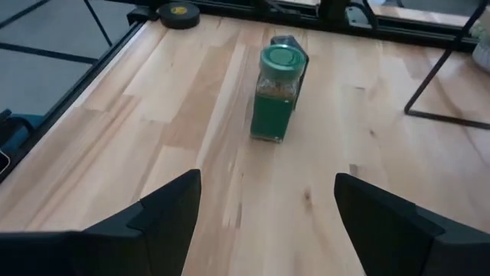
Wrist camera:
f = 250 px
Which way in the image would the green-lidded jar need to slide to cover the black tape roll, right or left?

left

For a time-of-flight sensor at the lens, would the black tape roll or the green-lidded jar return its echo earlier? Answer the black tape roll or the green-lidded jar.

the green-lidded jar

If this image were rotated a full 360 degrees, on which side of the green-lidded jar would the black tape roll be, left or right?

left

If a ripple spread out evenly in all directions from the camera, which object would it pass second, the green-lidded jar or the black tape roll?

the black tape roll

